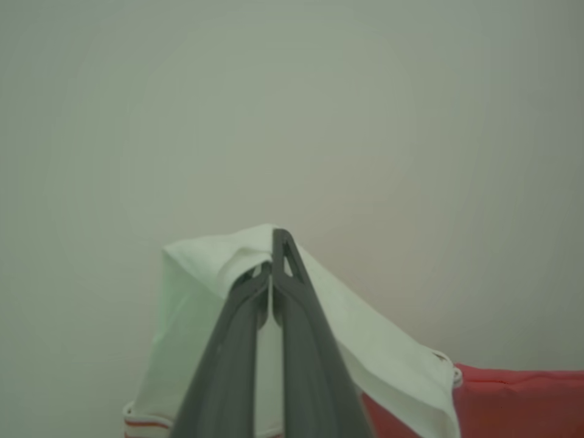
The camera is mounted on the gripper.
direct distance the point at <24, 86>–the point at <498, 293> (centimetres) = 66.0
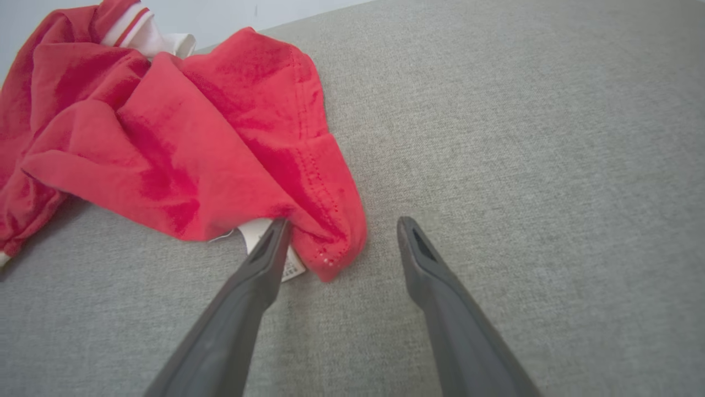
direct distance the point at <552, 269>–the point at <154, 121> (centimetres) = 22.8
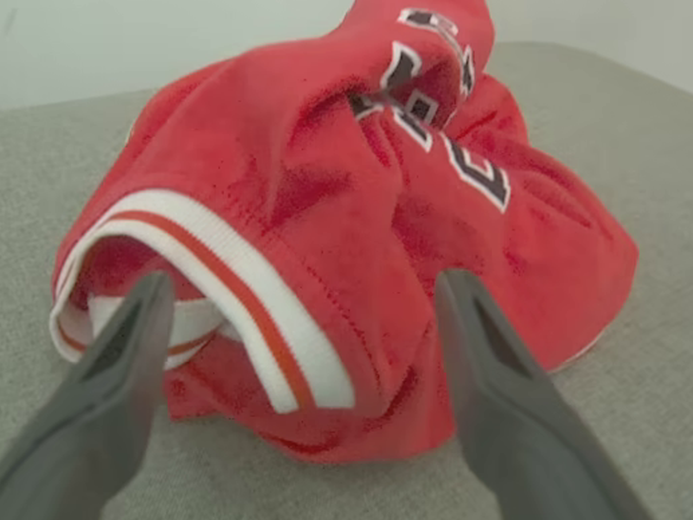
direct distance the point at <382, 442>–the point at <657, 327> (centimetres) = 15.6
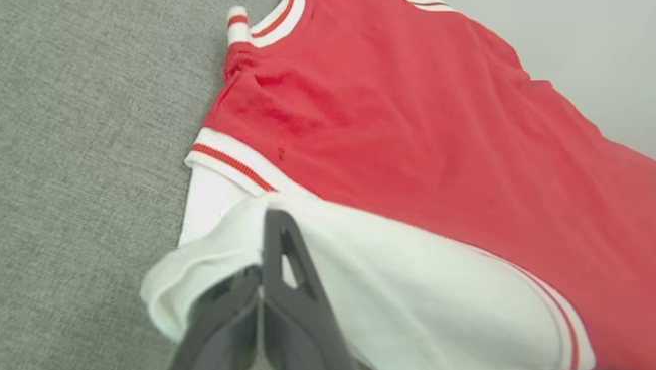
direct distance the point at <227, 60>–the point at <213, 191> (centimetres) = 7.4
